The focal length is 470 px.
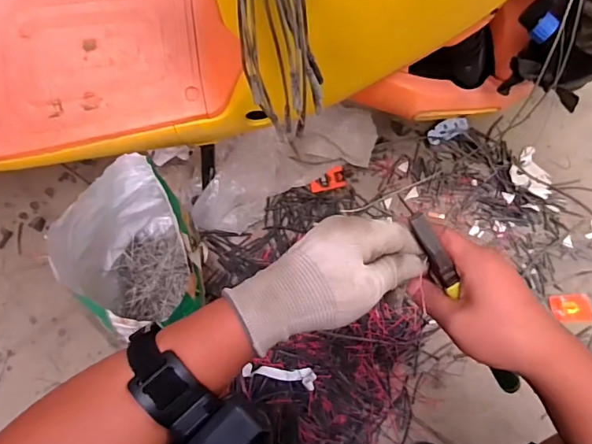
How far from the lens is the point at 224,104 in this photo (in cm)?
72.7

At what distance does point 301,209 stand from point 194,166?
0.229 m

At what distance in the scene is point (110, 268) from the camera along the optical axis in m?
0.829

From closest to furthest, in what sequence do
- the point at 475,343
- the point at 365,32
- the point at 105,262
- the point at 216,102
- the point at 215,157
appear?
1. the point at 475,343
2. the point at 365,32
3. the point at 216,102
4. the point at 105,262
5. the point at 215,157

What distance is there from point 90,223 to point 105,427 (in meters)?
0.496

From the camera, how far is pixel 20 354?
2.722ft

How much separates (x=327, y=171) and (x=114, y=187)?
410mm

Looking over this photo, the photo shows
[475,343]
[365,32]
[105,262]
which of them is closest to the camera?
[475,343]

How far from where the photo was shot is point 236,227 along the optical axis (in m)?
0.913

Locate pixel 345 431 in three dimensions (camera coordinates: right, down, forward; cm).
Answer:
(8.5, 36.3, 77.6)

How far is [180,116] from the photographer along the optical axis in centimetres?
73.4

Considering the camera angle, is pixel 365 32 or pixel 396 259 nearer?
pixel 396 259

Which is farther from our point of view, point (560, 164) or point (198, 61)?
point (560, 164)

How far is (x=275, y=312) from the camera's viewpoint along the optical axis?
31.0 centimetres

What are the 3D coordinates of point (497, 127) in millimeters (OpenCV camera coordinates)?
(431, -199, 1011)

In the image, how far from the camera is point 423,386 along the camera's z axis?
2.677 feet

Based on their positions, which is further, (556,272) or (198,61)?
(556,272)

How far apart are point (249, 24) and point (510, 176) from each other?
68.9cm

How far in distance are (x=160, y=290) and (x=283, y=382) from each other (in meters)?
0.259

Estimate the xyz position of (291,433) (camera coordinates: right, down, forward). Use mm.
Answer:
(-7, 360, 762)

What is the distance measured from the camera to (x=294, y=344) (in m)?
0.833

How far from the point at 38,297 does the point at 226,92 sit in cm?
52.3

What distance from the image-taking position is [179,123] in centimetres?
74.2
